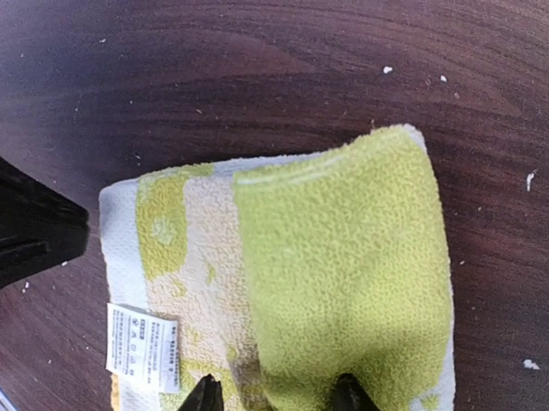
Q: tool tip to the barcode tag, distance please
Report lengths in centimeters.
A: 5.5 cm
